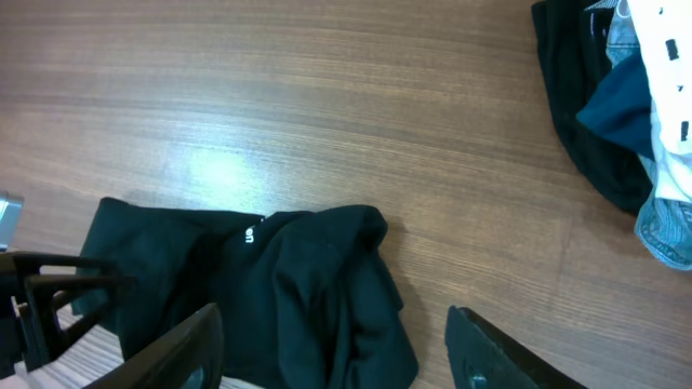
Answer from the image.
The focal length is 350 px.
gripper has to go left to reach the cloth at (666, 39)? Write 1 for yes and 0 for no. 0
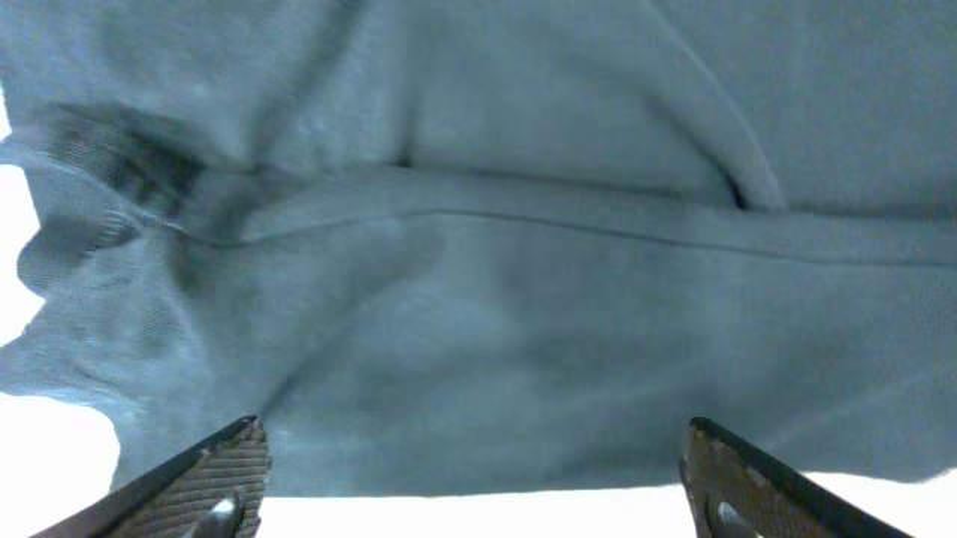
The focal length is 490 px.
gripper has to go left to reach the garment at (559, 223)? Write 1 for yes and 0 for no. 0
